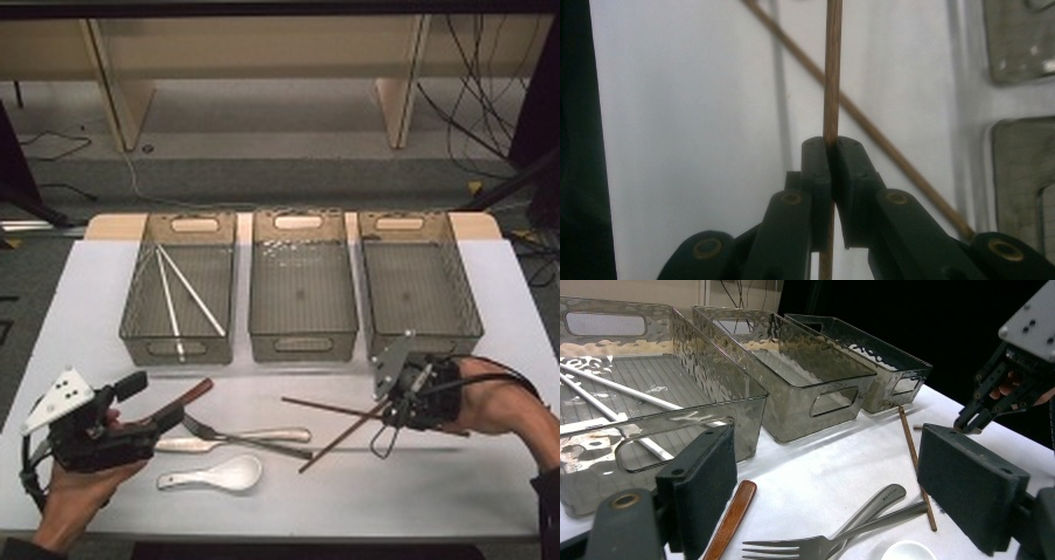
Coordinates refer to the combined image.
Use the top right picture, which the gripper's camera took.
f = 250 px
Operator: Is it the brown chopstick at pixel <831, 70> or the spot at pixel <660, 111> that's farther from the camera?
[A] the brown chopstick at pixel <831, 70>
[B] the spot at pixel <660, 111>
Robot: B
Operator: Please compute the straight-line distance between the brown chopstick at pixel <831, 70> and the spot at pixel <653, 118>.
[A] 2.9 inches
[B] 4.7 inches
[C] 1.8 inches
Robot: B
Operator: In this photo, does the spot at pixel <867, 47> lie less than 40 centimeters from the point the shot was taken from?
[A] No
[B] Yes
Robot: B
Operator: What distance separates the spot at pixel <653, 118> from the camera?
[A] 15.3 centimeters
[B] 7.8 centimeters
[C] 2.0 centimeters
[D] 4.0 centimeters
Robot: A
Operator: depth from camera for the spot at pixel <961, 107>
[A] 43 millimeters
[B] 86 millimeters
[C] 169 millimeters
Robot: C
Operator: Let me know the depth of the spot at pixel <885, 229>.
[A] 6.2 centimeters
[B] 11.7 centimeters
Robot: A
